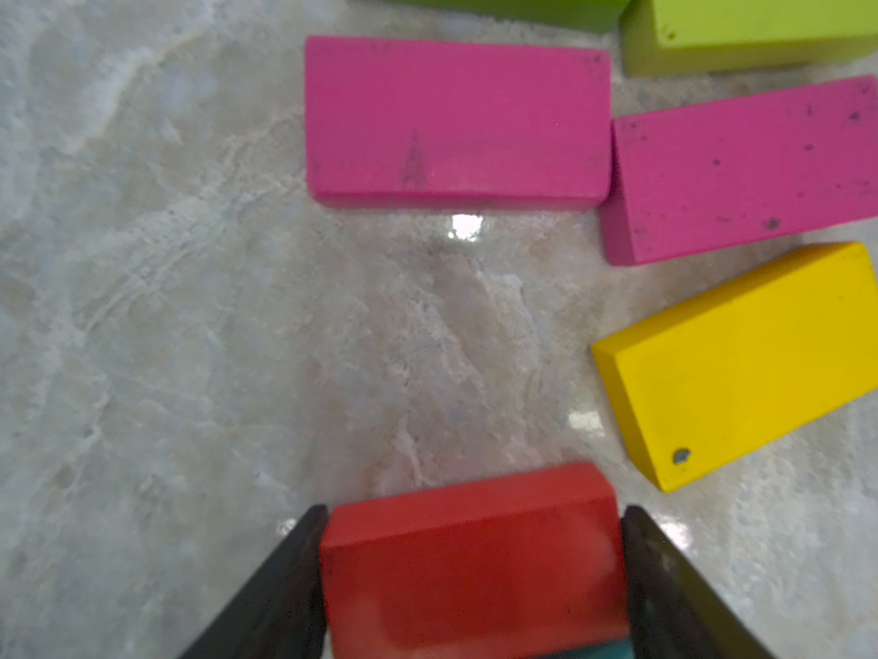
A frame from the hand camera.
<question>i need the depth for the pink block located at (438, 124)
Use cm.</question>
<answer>8 centimetres</answer>
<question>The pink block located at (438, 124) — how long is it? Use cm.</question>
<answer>6 centimetres</answer>
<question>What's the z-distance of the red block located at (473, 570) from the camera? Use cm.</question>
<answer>9 centimetres</answer>
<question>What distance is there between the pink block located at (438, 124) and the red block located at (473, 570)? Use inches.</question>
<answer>3 inches</answer>
